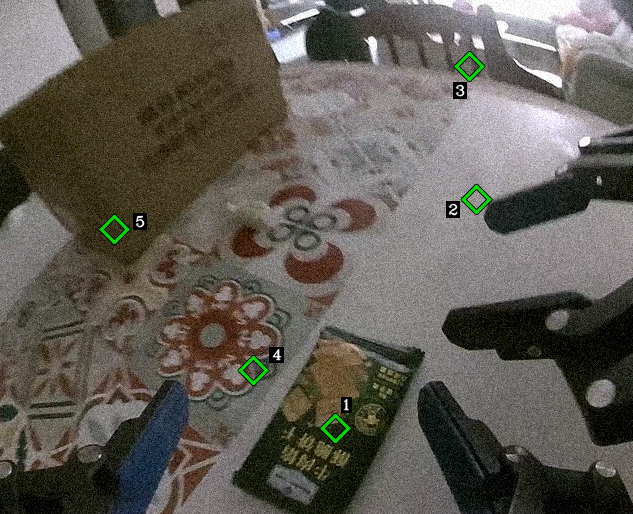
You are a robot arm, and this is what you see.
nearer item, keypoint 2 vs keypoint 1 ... Keypoint 1.
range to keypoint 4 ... 16.4 centimetres.
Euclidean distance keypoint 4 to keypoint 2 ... 18.1 centimetres.
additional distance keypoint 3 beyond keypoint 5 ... 35.2 centimetres.
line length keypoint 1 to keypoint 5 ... 19.7 centimetres.
